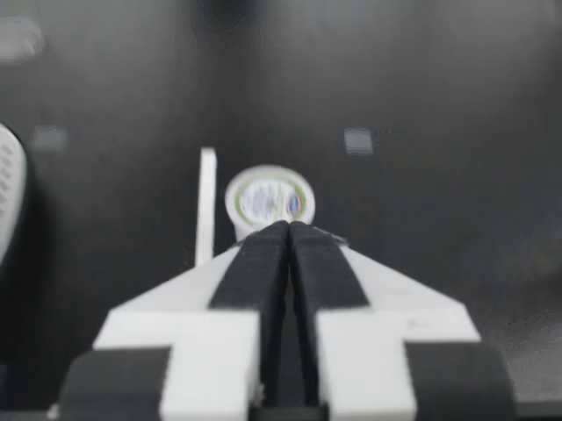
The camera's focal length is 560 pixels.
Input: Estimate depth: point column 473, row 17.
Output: 49.8 centimeters.
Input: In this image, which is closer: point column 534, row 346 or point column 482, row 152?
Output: Point column 534, row 346.
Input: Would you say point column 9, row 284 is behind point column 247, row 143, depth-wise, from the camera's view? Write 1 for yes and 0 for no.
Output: 0
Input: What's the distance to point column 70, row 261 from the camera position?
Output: 32.6 centimeters.
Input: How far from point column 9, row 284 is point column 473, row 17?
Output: 42.5 centimeters.
